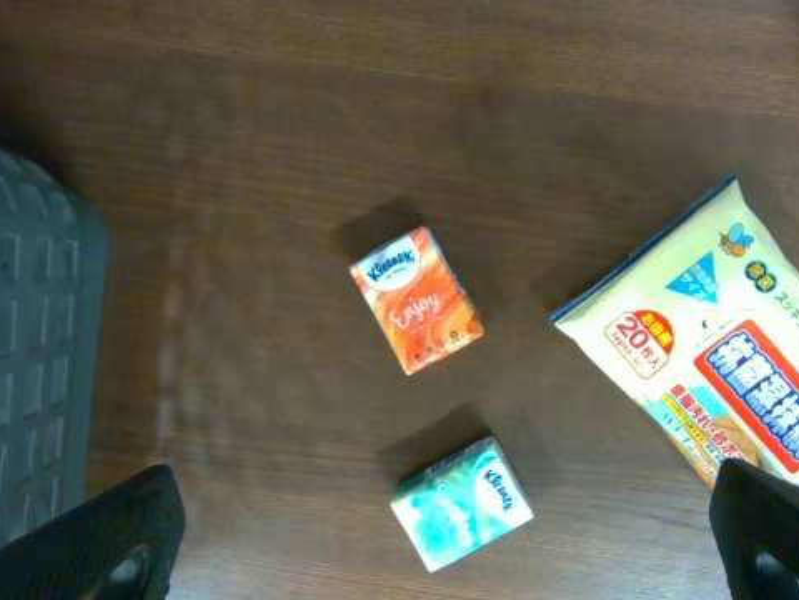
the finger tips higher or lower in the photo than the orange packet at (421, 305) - Lower.
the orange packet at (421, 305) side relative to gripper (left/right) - Left.
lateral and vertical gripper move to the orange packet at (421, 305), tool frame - Left 2 cm, then down 7 cm.
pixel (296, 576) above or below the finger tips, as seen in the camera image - Below.
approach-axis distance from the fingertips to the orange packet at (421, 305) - 22 cm.
